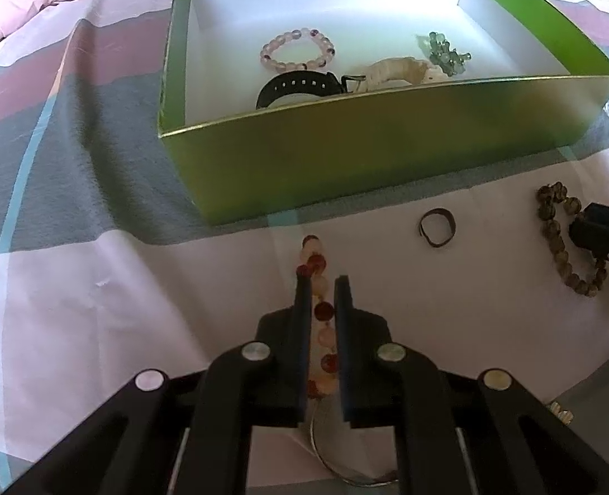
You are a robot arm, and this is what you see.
**what depth is point x=180, y=119 at
a: 49 millimetres
b: 142 millimetres
c: 83 millimetres**
b

**Point x=284, y=24 closer than 200 millimetres to the lens?
a: No
b: Yes**
a

**What is the depth value of point x=217, y=48?
a: 483 millimetres
b: 239 millimetres
c: 340 millimetres**
b

**Estimate the true distance between point x=296, y=106 and point x=284, y=24.
a: 335 millimetres
b: 577 millimetres
c: 195 millimetres
d: 993 millimetres**
c

**I want the one farther from the camera, point x=296, y=106 or point x=47, y=41.
a: point x=296, y=106
b: point x=47, y=41**
b

